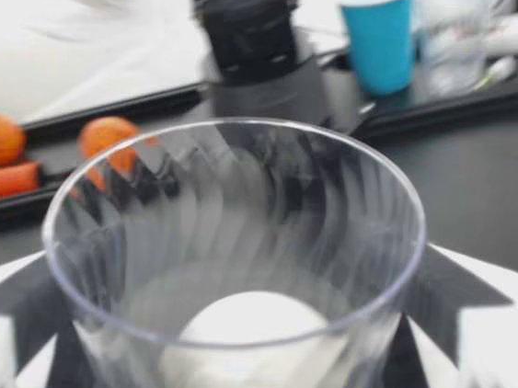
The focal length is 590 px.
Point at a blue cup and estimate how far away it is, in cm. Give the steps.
Pixel: (377, 14)
Edge pixels: (351, 42), (412, 40)
Size in pixels = √((412 - 351)² + (42 - 40)²) = 61 px
Actual size ≈ 6.6 cm
Distance = focal length × actual size / size in pixels = 590 × 6.6 / 61 = 63.8 cm
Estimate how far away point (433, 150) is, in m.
0.563
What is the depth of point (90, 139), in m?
0.635
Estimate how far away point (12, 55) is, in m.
0.787
